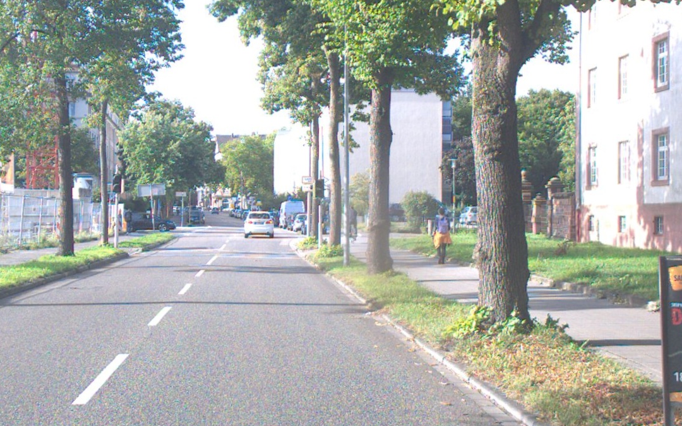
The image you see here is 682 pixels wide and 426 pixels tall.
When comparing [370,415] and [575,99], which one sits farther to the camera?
[575,99]

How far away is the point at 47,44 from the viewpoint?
27514mm

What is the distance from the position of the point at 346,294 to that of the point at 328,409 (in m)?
12.6

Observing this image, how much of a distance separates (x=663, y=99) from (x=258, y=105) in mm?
19273

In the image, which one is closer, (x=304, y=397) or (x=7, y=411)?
(x=7, y=411)

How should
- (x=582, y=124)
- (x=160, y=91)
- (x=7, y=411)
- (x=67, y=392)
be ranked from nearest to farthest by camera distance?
(x=7, y=411)
(x=67, y=392)
(x=160, y=91)
(x=582, y=124)

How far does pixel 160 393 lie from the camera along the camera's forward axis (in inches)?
338

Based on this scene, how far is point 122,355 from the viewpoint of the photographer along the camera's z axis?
1086cm

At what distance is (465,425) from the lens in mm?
7597

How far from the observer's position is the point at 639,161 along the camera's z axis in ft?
134

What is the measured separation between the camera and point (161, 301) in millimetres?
18027

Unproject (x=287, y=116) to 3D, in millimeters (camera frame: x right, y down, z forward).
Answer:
(-2441, -4189, 46331)

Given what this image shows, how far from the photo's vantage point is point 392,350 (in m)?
11.8

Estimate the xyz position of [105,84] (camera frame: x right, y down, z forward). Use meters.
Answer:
(-8.32, -4.32, 35.67)

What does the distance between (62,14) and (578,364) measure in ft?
71.0

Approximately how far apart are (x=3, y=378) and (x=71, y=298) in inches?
375

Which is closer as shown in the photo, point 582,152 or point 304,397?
point 304,397

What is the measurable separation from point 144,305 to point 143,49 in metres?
14.7

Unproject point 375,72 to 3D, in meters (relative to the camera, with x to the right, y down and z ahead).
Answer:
(0.76, -3.02, 23.05)

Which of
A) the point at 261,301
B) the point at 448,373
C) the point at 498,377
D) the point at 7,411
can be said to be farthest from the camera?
the point at 261,301

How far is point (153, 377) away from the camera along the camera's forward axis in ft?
31.3

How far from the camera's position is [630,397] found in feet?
26.9

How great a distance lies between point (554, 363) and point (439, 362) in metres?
1.51
